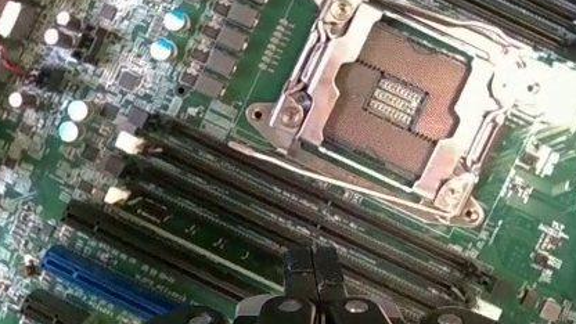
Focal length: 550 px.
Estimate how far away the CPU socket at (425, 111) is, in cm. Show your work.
True span ≈ 8.2 cm
Opposite edges: (295, 67), (496, 136)
Apparent span = sqrt((496 - 295)^2 + (136 - 67)^2) = 213 px
Depth = focal length * true span / apparent span = 550 * 8.2 / 213 = 21.2 cm
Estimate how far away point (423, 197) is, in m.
0.210
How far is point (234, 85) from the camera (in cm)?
21.8
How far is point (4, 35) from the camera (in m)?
0.208
